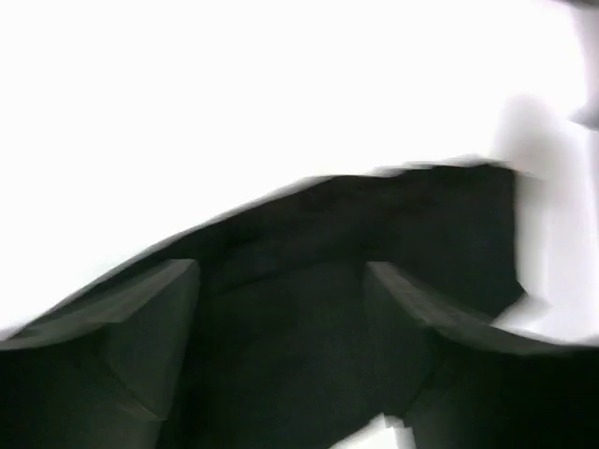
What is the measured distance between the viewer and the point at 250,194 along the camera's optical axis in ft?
0.96

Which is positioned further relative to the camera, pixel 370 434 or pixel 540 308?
pixel 540 308

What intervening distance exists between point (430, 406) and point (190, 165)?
233mm

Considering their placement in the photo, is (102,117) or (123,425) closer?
(123,425)

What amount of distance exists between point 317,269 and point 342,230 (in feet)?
0.13

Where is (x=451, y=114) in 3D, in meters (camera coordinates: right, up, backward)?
(0.177, 0.126, -0.406)

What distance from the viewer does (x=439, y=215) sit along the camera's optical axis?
38.4cm

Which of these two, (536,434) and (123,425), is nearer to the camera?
(536,434)

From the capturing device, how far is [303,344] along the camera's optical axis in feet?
0.95

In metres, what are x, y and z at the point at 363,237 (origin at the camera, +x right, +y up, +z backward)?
(0.063, -0.008, -0.326)

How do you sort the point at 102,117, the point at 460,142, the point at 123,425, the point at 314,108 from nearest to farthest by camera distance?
the point at 123,425, the point at 102,117, the point at 314,108, the point at 460,142

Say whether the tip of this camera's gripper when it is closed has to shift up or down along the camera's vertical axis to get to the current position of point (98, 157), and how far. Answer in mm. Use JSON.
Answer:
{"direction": "up", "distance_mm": 63}

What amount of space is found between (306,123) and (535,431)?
29.3 centimetres

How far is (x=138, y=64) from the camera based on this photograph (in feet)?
0.83

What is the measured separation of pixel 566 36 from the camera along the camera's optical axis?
530 millimetres

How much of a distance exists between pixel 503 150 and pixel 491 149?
0.02 metres

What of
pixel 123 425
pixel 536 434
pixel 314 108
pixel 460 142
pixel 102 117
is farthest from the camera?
pixel 460 142

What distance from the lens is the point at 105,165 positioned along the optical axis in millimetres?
243

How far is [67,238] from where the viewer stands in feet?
0.76

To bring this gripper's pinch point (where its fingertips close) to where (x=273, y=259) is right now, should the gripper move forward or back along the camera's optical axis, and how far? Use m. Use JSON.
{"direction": "forward", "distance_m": 0.136}

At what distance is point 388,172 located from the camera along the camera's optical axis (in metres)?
0.36

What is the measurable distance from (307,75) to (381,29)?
0.350ft

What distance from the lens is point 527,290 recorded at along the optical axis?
1.550 ft

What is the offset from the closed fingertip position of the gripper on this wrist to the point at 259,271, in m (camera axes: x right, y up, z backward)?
(-0.019, -0.016, -0.130)

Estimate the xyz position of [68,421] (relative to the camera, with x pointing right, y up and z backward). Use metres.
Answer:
(-0.043, -0.037, -0.070)

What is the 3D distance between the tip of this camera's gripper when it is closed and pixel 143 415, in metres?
0.07

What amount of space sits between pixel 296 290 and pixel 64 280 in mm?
161
